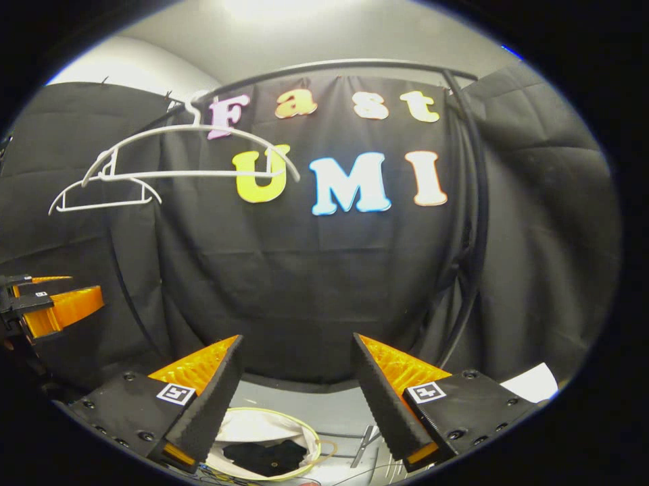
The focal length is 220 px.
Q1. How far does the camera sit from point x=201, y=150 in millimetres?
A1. 1000 mm

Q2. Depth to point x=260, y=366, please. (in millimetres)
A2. 991 mm

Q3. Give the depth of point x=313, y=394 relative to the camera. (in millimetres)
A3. 874 mm

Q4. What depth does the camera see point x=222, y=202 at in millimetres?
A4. 975 mm

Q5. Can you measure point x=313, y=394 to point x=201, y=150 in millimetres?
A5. 1664 mm

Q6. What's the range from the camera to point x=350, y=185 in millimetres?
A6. 942 mm

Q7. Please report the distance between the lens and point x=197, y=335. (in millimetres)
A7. 996 mm

